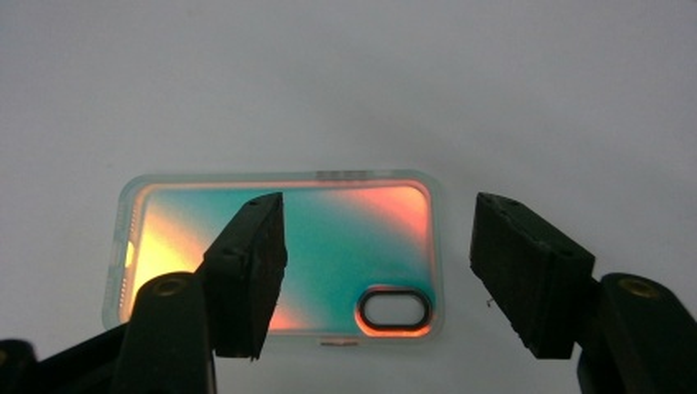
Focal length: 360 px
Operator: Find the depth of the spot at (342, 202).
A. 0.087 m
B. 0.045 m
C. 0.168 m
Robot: C
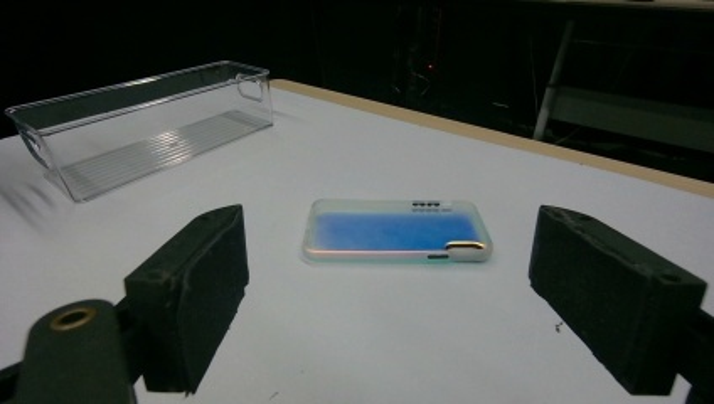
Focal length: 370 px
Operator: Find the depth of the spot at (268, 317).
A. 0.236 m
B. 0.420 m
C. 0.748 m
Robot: A
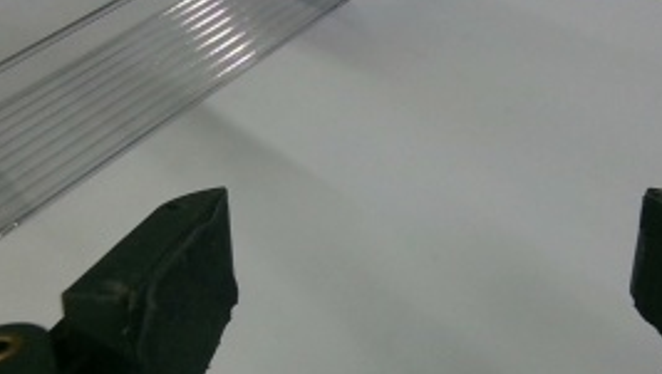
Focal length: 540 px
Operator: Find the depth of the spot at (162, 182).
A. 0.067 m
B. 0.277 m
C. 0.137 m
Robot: B
